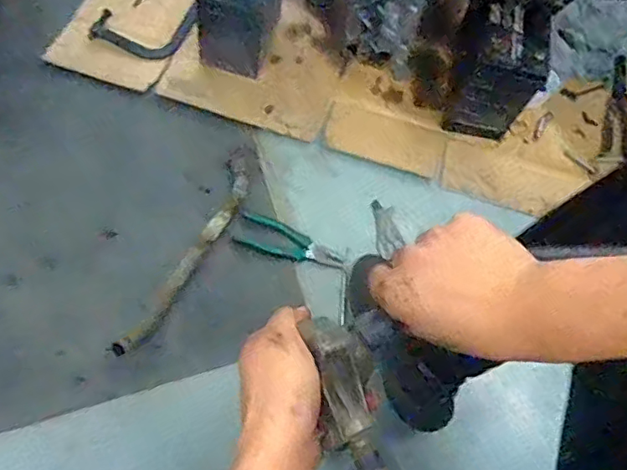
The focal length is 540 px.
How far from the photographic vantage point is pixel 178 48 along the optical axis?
1.09 m

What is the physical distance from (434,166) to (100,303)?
2.157 ft

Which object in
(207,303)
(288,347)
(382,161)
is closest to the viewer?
(288,347)

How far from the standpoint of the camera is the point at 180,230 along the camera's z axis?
94.6 centimetres

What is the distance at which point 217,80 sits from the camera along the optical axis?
1083mm

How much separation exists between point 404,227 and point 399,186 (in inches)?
3.43

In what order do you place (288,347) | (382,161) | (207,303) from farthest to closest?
(382,161) > (207,303) > (288,347)

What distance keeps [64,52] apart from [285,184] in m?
0.55

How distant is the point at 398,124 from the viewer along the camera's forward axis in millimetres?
1083

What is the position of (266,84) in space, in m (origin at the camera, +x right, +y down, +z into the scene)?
(-0.097, -0.310, 1.106)

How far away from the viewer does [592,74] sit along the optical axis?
114.7cm

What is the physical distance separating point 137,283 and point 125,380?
0.546ft

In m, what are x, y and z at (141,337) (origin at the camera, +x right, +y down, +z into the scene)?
(-0.301, 0.179, 0.928)

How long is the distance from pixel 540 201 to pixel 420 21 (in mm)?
400

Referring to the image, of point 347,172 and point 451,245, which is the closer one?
point 451,245

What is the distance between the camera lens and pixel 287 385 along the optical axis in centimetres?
34.9

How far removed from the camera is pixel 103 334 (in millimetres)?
909

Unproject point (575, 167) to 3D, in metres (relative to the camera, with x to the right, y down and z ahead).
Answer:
(0.500, -0.129, 1.069)

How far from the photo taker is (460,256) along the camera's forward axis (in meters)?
0.36

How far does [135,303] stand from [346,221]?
403 millimetres

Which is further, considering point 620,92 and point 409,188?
point 620,92

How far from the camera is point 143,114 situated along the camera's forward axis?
1.05 meters
